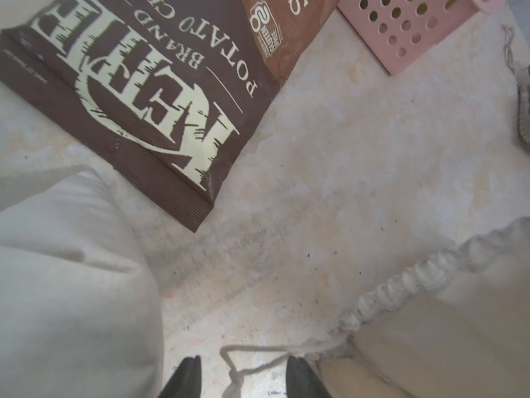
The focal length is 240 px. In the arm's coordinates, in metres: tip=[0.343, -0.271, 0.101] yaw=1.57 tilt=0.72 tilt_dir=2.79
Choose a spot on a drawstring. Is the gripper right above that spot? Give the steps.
Drawstring: at (232, 391)
Going straight down, the gripper lands at: (203, 326)
Offset right in the image ≈ 0.022 m
Offset up in the image ≈ -0.043 m
Image right, in the arm's axes = (cos(yaw), sin(yaw)) = (cos(1.57), sin(1.57)) = (0.001, 1.000)
Image up, in the arm's axes = (-sin(yaw), cos(yaw)) = (-1.000, 0.001)
Move = offset right × image right + offset up × image up = 0.022 × (0.001, 1.000) + (-0.043) × (-1.000, 0.001) = (0.043, 0.022) m
Goal = tip + move = (0.343, -0.271) + (0.043, 0.022) = (0.386, -0.249) m
Distance to move = √(0.043² + 0.022²) = 0.048 m
Lined up (within 0.02 m)? 0.048 ≥ 0.02, so no
